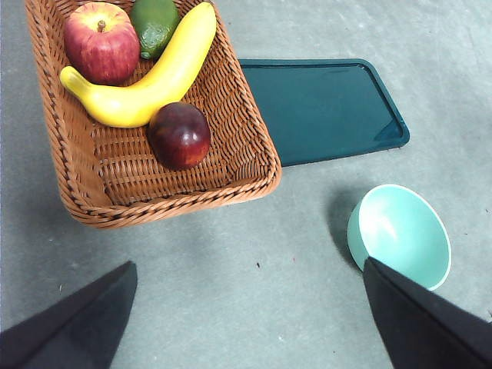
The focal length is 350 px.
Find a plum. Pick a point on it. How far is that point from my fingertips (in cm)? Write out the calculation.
Where the fingertips would meet: pixel (254, 268), depth ≈ 12.3 cm
Plum: pixel (178, 136), depth ≈ 31.9 cm
Ahead = object depth - fingertip depth = 31.9 - 12.3 = 19.6 cm
Right of the fingertips ≈ -6.8 cm
Down from the fingertips ≈ -7.4 cm
Distance = √(ahead² + right² + down²) = √(19.6² + (-6.8)² + (-7.4)²) = 22.0 cm
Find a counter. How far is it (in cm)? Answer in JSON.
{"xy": [231, 254], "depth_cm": 35.9}
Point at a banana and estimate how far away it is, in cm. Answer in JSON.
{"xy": [154, 77], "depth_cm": 35.2}
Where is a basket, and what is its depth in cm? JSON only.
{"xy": [254, 164], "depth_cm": 36.3}
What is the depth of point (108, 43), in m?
0.325
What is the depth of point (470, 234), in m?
0.500
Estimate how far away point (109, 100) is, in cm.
31.8
